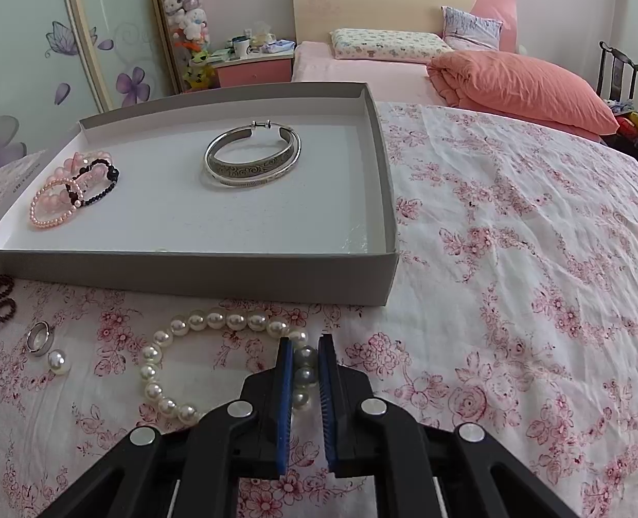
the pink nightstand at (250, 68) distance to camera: 156.6 centimetres
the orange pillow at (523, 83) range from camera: 77.0 centimetres
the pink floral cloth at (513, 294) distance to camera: 14.3 centimetres
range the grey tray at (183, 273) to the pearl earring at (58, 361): 8.6 centimetres
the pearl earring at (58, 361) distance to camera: 11.3 centimetres
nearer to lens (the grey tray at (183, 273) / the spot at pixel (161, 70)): The grey tray at (183, 273)
